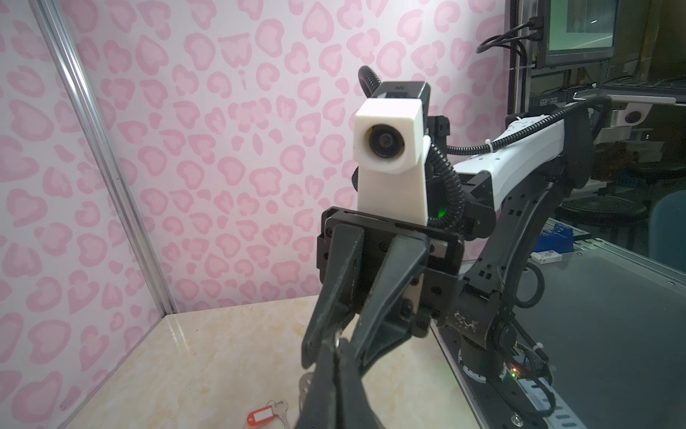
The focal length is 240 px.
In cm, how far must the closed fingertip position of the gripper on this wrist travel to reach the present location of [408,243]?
7.7

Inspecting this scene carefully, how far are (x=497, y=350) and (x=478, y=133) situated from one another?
0.50 m

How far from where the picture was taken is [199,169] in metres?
0.64

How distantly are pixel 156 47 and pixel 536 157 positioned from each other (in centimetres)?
77.5

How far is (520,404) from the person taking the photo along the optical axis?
34.9 centimetres

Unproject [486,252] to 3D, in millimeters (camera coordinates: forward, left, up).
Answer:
(372, -238, -55)

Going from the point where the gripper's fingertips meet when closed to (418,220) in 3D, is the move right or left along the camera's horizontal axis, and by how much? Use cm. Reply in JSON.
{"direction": "right", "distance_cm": 6.0}

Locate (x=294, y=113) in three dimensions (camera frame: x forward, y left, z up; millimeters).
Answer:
(610, 99, 240)

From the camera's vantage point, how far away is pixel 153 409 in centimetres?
44.1

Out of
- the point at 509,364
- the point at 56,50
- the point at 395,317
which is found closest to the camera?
the point at 395,317

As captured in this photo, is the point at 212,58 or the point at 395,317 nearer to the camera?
the point at 395,317

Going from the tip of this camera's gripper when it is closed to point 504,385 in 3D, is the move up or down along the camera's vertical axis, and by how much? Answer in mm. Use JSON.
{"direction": "down", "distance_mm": 198}

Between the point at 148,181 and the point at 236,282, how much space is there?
354mm

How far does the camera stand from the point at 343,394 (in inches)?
2.62

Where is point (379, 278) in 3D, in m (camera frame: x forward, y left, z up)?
(0.130, -0.025, -0.032)

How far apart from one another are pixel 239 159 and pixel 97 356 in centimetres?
52.4

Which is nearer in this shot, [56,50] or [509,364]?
[509,364]

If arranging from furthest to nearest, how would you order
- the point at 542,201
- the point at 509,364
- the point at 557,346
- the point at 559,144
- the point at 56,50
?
the point at 56,50
the point at 557,346
the point at 509,364
the point at 542,201
the point at 559,144

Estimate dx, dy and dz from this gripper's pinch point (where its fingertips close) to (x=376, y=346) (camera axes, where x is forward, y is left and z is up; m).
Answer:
(0.038, -0.025, -0.017)

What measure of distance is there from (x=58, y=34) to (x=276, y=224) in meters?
0.61

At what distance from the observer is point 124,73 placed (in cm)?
57.0

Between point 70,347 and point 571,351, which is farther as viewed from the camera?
point 70,347

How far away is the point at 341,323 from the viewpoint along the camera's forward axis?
0.15 metres

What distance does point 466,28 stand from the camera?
1.853 feet

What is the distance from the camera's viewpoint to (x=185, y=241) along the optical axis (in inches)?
27.35

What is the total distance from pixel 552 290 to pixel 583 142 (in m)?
0.40

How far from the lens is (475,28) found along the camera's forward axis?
0.56 meters
